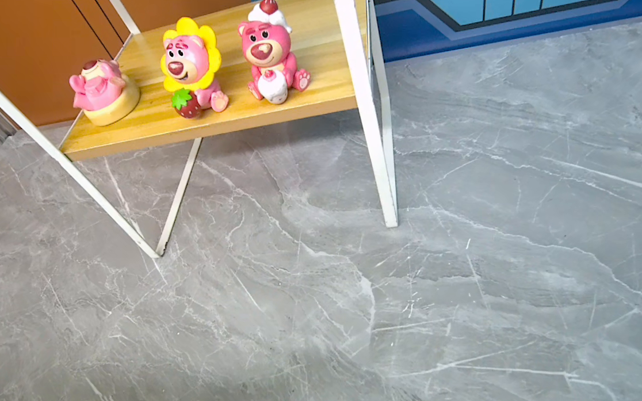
between pixel x=184, y=171 and pixel x=294, y=39 which is further from camera
Looks like pixel x=184, y=171.

Tell me the distance from the camera to pixel x=213, y=66. Measure in cm.
That's 29.9 cm.

How far is pixel x=216, y=372 from me, looking through this camera in cm?
36.1 cm.

depth of pixel x=406, y=194
Measure in cm.
Around 42.8 cm.

If you measured straight from pixel x=216, y=372 to pixel x=406, y=194 with a ruler, what would you get in cm?
Roughly 25.7 cm in a straight line.

Quick one: depth of pixel x=438, y=255 in cm?
I'd estimate 37.6 cm.

Are the camera and pixel x=625, y=381 less than 12 cm apart? Write 1 for yes and 0 for no.
0

